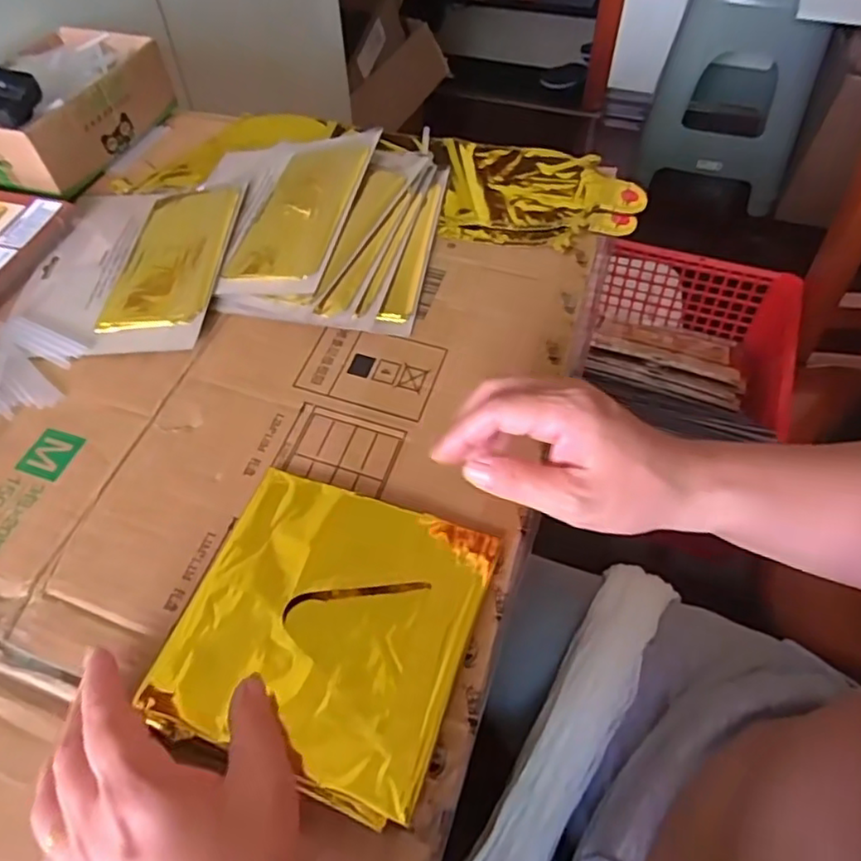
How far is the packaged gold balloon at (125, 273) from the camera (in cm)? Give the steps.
Edges: (12, 335), (242, 189)
True span: about 21.7 cm
Span in pixels = sqrt((242 - 12)^2 + (335 - 189)^2) = 272 px
Focal length: about 640 px
Distance = focal length * true span / span in pixels = 640 * 21.7 / 272 = 51.1 cm
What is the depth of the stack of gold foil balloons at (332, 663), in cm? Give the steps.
Edges: (406, 508), (310, 797)
True span: about 15.8 cm
Span in pixels = sqrt((406 - 310)^2 + (797 - 508)^2) = 305 px
Distance = focal length * true span / span in pixels = 640 * 15.8 / 305 = 33.2 cm
